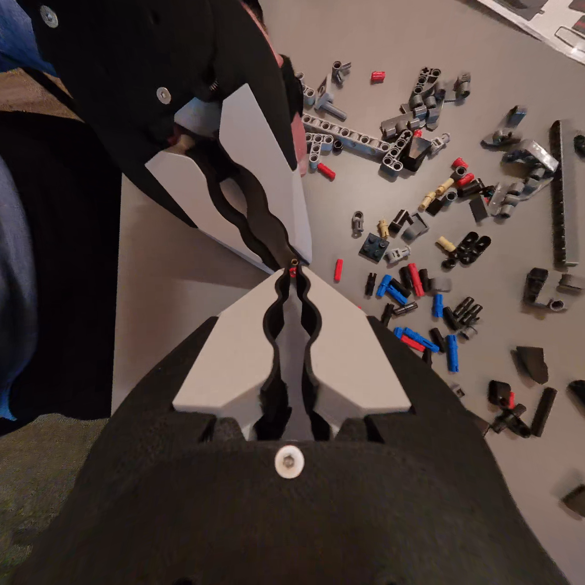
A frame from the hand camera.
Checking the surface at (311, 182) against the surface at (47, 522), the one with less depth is the surface at (311, 182).
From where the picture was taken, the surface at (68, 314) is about 277 millimetres away.
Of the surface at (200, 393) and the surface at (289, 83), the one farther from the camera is the surface at (289, 83).
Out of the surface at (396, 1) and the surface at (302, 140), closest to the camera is the surface at (302, 140).
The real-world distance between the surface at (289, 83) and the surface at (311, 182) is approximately 72 millimetres.
